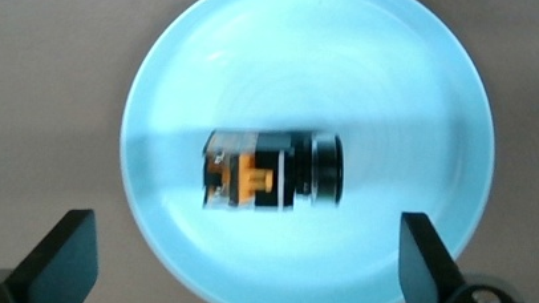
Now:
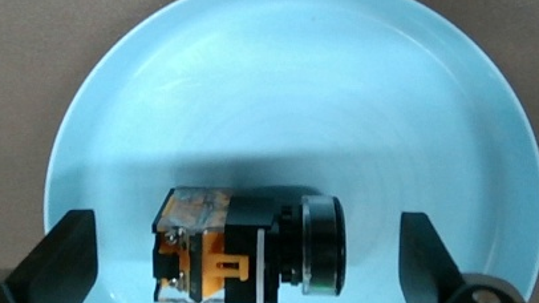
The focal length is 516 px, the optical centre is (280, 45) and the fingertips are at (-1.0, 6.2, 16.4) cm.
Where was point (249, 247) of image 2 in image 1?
[273, 166]
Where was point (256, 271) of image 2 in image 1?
[278, 185]
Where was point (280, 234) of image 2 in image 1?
[295, 158]
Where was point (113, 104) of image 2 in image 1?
[171, 66]
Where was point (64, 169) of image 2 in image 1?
[134, 117]
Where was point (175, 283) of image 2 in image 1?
[219, 191]
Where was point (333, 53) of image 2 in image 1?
[337, 29]
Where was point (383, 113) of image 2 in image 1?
[375, 77]
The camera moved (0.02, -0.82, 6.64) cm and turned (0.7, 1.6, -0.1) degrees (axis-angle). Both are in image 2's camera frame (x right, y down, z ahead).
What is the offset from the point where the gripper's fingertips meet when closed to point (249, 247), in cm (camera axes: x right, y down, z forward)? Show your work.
Same point in image 1: (273, 166)
Lens distortion: small
Without the rotation = (273, 166) rotated by (-0.7, -1.6, 0.1) degrees = (258, 173)
Shift in y = 173 - 247 = -74 px
Pixels from centre = 173 - 45 = 128 px
Depth = (focal length · move down - pixels from centre · move ahead) / shift = (516 · (-0.82) - 128 · 6.64) / (-74) = (-423.12 - 849.92) / (-74) = -1273.04 / (-74) = 17.2 cm
Right of the camera = (x - centre x) · depth / focal length = (249 - 280) · 17.2 / 516 = -1.0 cm
Down from the camera = (y - centre y) · depth / focal length = (247 - 45) · 17.2 / 516 = 6.7 cm
From the fingertips = (right, down, depth) - fingertips = (-1.0, 6.7, 17.2) - (-1.0, 6.2, 16.4) = (0.0, 0.5, 0.8) cm
Between the fingers? maybe
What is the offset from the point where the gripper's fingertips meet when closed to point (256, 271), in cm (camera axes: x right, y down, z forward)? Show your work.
Same point in image 1: (278, 185)
Lens distortion: small
Without the rotation = (278, 185) rotated by (-0.7, -1.6, 0.1) degrees = (263, 192)
Shift in y = 192 - 271 = -79 px
Pixels from centre = 192 - 45 = 147 px
Depth = (focal length · move down - pixels from centre · move ahead) / shift = (516 · (-0.82) - 147 · 6.64) / (-79) = (-423.12 - 976.08) / (-79) = -1399.2 / (-79) = 17.7 cm
Right of the camera = (x - centre x) · depth / focal length = (256 - 280) · 17.7 / 516 = -0.8 cm
Down from the camera = (y - centre y) · depth / focal length = (271 - 45) · 17.7 / 516 = 7.8 cm
From the fingertips = (right, down, depth) - fingertips = (-0.8, 7.8, 17.7) - (-1.0, 6.2, 16.4) = (0.2, 1.6, 1.3) cm
Between the fingers? maybe
